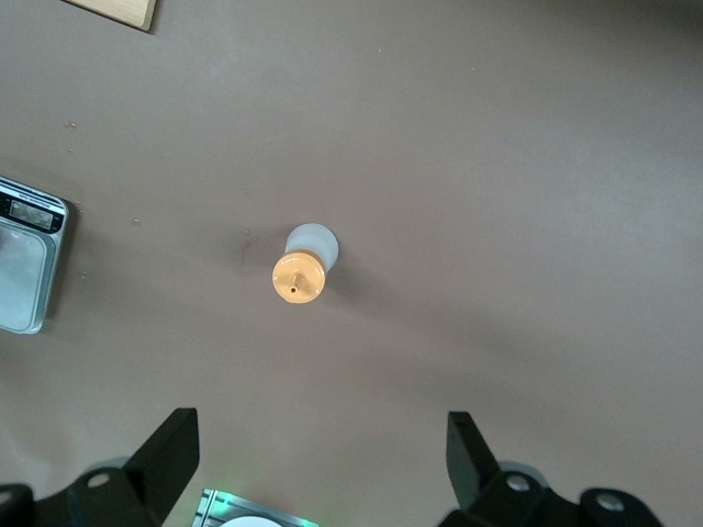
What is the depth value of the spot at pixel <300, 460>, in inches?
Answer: about 25.9 inches
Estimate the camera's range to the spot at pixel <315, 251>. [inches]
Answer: about 18.4 inches
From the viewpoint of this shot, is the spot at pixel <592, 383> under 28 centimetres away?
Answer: no
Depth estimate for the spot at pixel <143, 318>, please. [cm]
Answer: about 61.3 centimetres
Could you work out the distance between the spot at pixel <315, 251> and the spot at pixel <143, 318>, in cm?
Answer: about 31.5 centimetres
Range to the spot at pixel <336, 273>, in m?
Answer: about 0.591 metres
